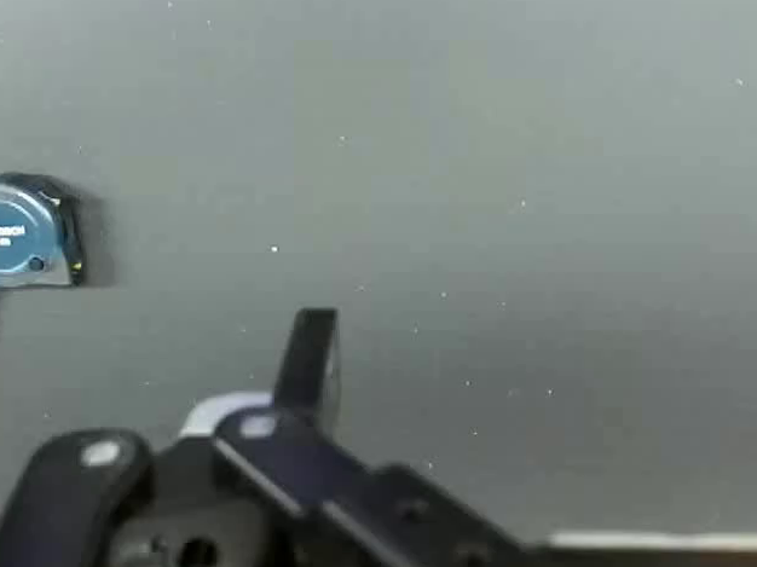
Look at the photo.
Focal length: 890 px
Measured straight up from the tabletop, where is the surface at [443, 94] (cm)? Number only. 0.0
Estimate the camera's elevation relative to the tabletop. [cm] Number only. 49.9
